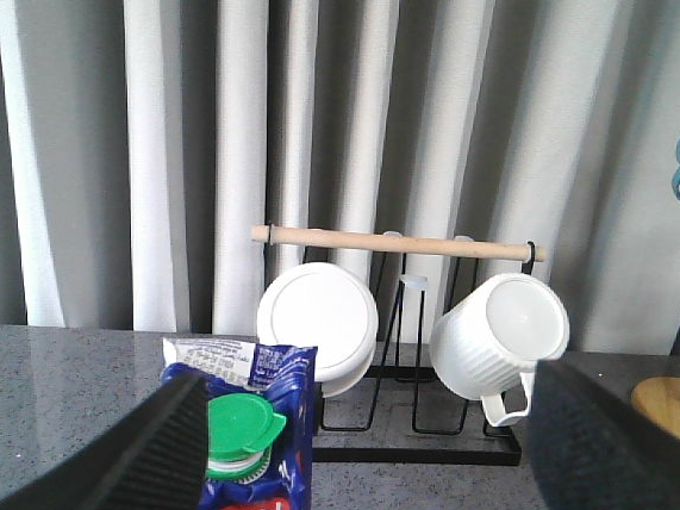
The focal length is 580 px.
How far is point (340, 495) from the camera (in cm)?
45.2
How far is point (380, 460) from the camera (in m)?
0.490
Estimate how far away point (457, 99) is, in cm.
57.1
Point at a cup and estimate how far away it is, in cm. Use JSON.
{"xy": [490, 342], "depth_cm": 42.1}
